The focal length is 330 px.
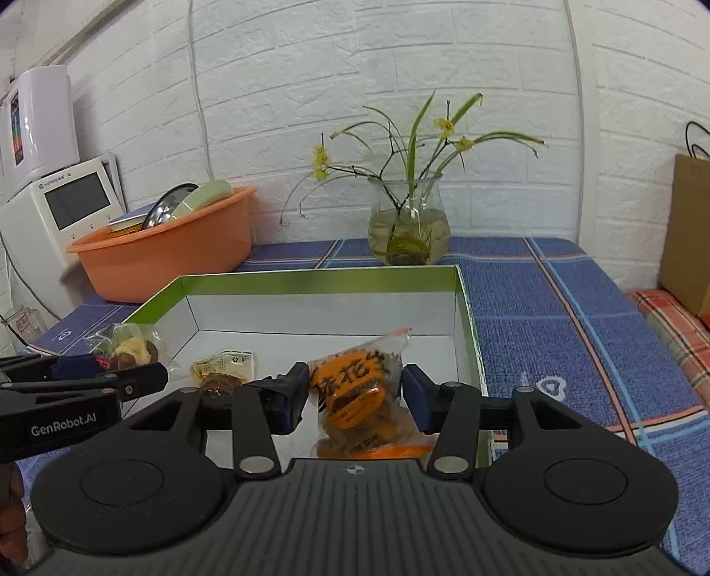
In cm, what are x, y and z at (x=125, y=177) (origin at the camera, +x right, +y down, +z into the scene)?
(-55.2, -26.4, 61.9)

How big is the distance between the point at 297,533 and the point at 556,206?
1.851ft

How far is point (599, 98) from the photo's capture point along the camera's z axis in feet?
1.154

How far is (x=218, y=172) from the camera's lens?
1.867 ft

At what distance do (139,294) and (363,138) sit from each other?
41.8 cm

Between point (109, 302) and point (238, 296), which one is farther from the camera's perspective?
point (109, 302)

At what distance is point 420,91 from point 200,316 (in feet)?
1.430

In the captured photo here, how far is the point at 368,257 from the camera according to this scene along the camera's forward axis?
488 millimetres

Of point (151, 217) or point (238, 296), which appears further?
point (151, 217)

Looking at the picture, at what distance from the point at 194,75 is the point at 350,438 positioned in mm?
664

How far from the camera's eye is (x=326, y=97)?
1.534 feet

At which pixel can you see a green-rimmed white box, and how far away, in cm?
(311, 284), 28.7 cm

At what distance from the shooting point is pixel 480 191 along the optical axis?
48.3cm

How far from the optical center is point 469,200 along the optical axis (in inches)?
19.50

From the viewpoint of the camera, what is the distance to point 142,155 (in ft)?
1.914

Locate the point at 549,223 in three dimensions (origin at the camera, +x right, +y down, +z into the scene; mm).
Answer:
(320, -106, 476)

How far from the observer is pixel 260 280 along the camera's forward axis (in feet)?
0.969

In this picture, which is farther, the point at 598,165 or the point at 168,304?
the point at 598,165

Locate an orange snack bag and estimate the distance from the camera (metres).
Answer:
(360,395), 0.120 metres

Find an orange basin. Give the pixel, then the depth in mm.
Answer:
[169,248], 363 mm
